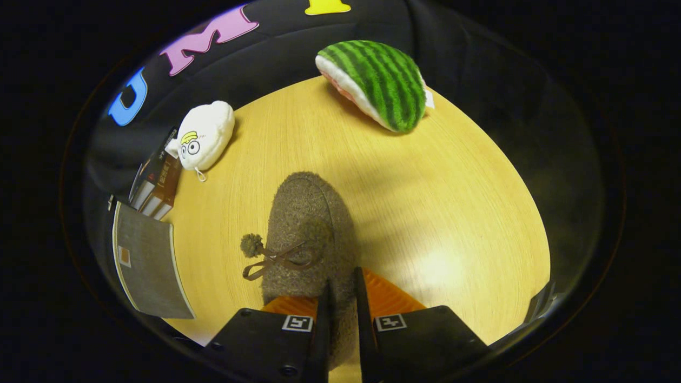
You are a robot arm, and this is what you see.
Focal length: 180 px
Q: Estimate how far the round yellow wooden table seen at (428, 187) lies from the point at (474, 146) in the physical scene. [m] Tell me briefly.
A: I get 0.112 m.
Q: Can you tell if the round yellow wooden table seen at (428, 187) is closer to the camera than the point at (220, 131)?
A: yes
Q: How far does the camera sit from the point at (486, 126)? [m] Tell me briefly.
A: It's 0.469 m away.
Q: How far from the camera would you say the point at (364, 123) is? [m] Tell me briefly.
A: The depth is 0.261 m.
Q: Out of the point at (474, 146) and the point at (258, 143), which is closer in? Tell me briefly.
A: The point at (474, 146).
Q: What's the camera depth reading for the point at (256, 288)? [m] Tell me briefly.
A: Close to 0.173 m.
